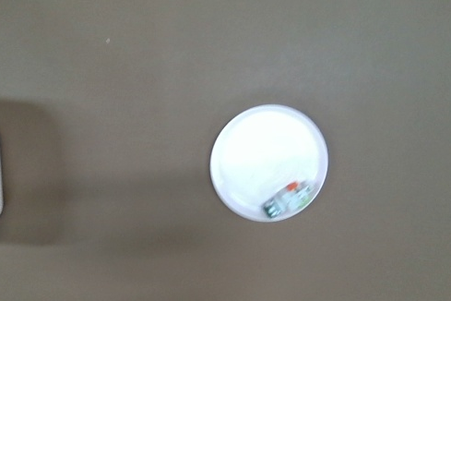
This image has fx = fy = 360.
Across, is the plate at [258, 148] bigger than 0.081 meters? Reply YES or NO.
YES

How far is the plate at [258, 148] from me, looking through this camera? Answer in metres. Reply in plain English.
Around 0.577 meters.

